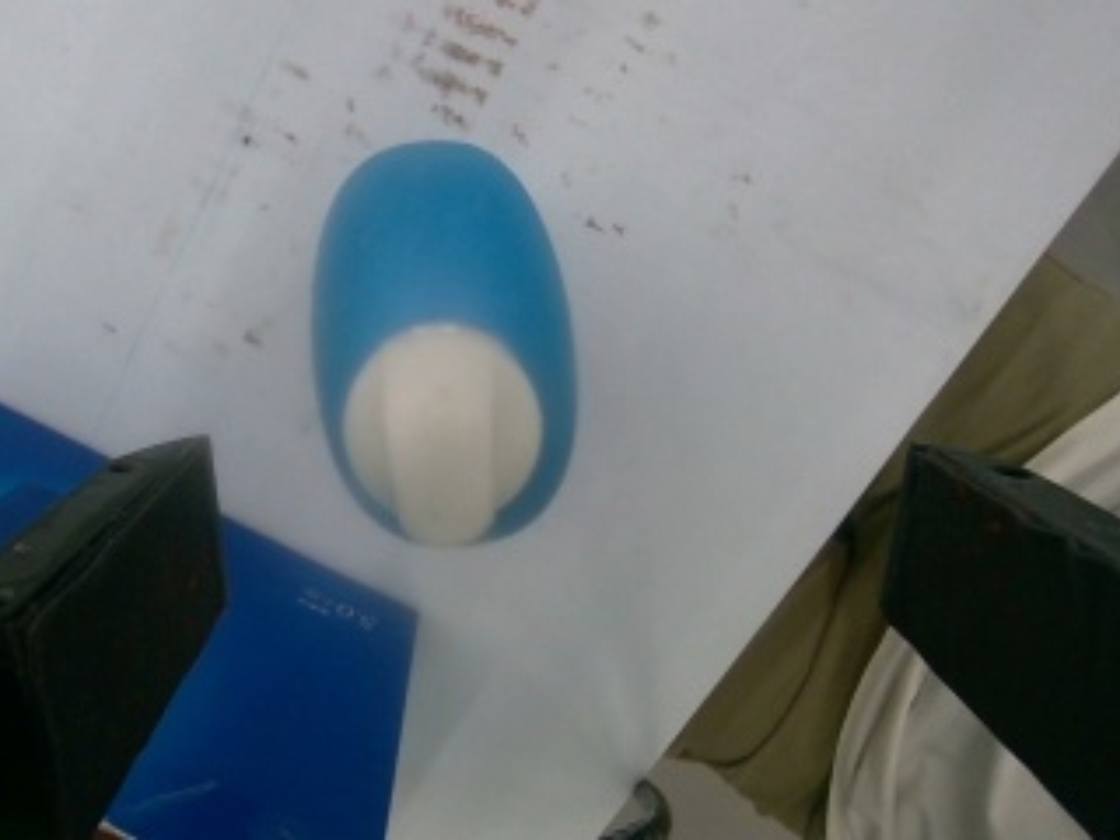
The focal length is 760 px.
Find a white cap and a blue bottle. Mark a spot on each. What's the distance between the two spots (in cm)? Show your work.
White cap: pixel (442, 421), depth ≈ 11.8 cm
Blue bottle: pixel (442, 337), depth ≈ 12.5 cm
Offset across the image ≈ 1.4 cm
Depth offset = 12.5 − 11.8 = 0.7 cm
Distance = √(offset across the image² + depth offset²) = √(1.4² + 0.7²) = 1.6 cm
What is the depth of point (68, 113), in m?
0.290
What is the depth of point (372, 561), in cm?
33.8
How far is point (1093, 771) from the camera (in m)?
0.068
